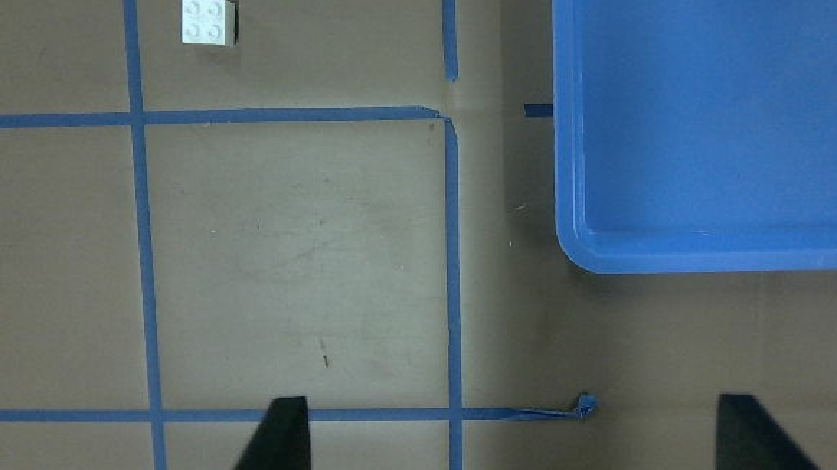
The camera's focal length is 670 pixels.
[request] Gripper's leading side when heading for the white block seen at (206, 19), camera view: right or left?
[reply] left
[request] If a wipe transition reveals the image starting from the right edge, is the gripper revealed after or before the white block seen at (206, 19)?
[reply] before
